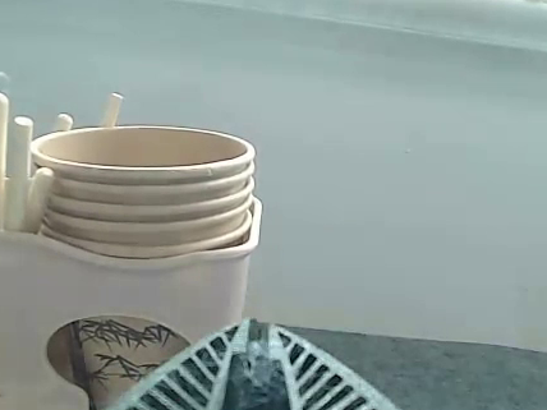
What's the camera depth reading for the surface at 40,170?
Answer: 6.6 in
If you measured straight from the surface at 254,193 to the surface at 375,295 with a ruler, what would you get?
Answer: 5.2 in
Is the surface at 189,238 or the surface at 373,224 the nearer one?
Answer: The surface at 189,238
